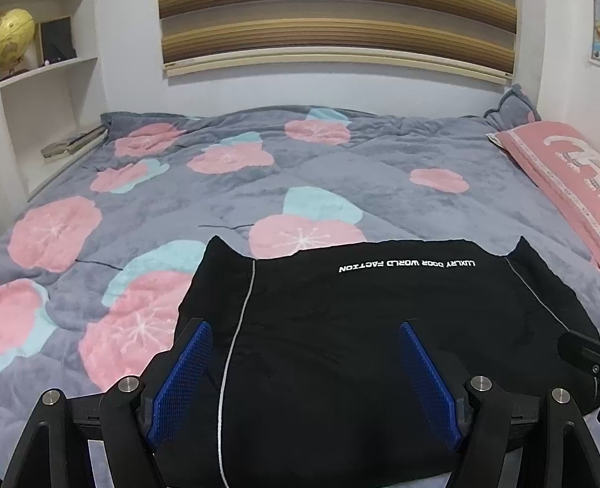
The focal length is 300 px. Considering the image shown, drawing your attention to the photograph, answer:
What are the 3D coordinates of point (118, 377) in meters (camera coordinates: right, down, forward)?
(-0.224, 0.163, 0.292)

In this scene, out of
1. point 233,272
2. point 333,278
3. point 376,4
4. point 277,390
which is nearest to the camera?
point 277,390

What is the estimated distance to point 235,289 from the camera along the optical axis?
357mm

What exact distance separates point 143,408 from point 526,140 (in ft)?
3.593

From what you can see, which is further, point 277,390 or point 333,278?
point 333,278

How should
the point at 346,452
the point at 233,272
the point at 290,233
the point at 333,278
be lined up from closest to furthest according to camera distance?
the point at 346,452
the point at 333,278
the point at 233,272
the point at 290,233

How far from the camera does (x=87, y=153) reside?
900mm

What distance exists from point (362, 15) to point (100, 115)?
3.697 ft

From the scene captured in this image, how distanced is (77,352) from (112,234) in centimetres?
29.4

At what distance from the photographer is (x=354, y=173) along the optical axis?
71.9cm

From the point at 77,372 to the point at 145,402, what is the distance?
0.359m

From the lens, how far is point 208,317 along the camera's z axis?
0.309 m

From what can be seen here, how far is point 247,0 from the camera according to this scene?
765 millimetres

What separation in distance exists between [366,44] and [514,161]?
2.123 ft

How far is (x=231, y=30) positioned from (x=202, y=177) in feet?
1.939

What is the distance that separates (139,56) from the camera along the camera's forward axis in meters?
0.880

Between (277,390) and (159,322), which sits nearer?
(277,390)

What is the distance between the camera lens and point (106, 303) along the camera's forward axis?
391 millimetres

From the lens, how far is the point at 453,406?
0.063 meters

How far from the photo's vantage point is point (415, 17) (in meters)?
0.783

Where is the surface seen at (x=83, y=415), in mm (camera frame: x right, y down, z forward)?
(-62, 49, 58)

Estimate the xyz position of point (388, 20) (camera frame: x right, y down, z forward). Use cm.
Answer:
(30.3, -78.1, 80.2)

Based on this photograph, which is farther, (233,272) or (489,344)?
(233,272)
